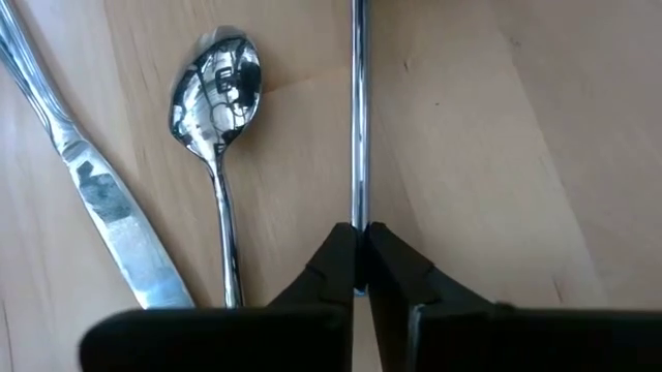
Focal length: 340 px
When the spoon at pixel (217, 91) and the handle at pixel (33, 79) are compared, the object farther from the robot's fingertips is the handle.
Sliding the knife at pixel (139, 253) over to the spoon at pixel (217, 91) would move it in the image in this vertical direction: up.
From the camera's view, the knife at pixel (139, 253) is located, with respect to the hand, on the left.
